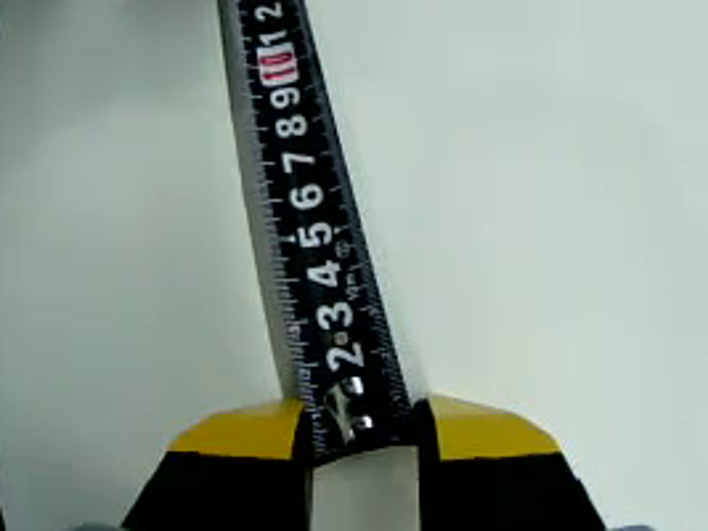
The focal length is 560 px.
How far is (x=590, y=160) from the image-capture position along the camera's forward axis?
0.151 meters

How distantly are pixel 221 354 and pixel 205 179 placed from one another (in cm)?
4.8

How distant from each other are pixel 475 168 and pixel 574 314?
0.048 meters

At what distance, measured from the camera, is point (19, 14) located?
0.536ft

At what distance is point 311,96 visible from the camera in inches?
5.79

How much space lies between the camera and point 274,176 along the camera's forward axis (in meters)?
0.142

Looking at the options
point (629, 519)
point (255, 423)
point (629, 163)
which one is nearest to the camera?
point (255, 423)

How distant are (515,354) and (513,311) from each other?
1.1 centimetres

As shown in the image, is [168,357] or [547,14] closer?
[168,357]

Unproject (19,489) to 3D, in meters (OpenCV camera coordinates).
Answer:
(-0.091, 0.069, 0.130)

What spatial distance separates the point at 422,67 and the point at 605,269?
0.079 metres

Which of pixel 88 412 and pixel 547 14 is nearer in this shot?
pixel 88 412

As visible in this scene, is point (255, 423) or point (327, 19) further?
point (327, 19)

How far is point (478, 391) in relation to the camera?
5.42 inches

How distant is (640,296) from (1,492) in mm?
186

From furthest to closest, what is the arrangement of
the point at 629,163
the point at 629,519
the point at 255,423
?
the point at 629,163, the point at 629,519, the point at 255,423

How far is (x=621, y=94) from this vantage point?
0.156m

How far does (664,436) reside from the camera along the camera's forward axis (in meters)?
0.133

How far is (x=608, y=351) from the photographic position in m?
0.139

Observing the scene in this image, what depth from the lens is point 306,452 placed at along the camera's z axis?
0.103 metres

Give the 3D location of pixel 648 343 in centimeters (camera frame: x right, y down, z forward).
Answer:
(7.9, 2.5, 13.9)

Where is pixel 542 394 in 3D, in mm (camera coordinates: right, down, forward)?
(47, 35, 137)

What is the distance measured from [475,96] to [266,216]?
0.070 m
